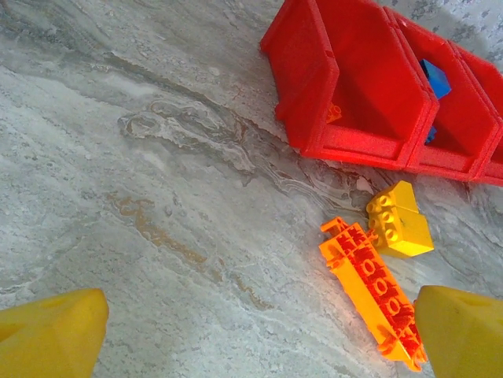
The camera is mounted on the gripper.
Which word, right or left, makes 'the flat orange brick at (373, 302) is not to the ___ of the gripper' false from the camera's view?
Right
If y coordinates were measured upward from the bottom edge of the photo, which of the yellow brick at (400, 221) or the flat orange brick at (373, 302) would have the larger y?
The yellow brick
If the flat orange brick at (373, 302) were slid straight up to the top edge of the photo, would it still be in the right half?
Yes
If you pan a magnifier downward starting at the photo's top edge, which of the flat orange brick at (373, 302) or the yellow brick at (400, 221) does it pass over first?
The yellow brick
